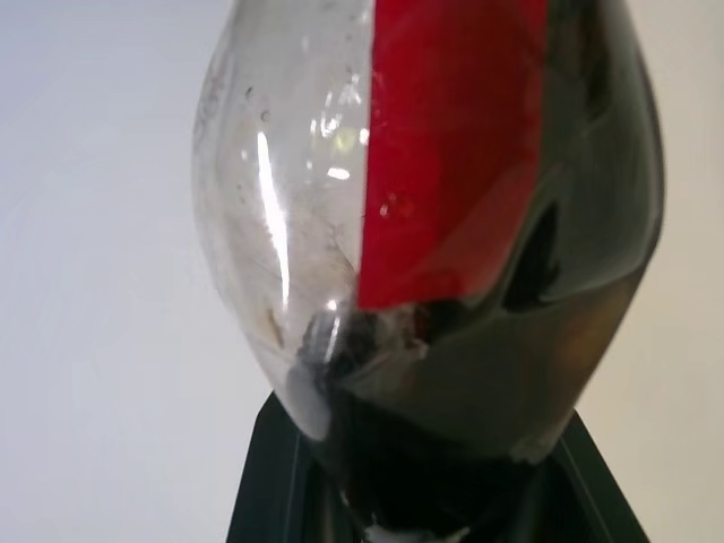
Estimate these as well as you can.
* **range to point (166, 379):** 307 mm
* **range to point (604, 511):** 61 mm
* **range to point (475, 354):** 69 mm
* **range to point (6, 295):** 312 mm
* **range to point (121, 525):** 304 mm
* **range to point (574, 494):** 63 mm
